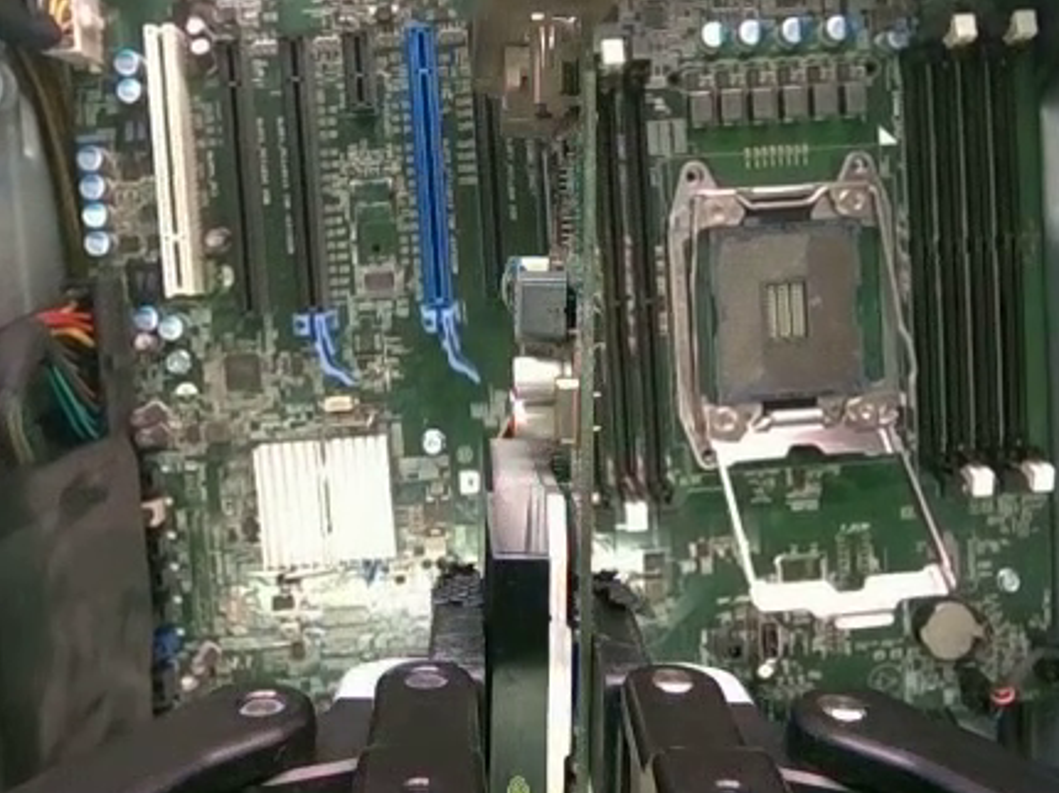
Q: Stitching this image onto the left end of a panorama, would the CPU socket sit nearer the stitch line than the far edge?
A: yes
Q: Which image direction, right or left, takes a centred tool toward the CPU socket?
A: right
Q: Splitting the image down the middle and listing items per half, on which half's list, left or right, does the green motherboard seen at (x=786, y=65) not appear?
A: left
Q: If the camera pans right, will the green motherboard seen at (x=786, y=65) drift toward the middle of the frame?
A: yes
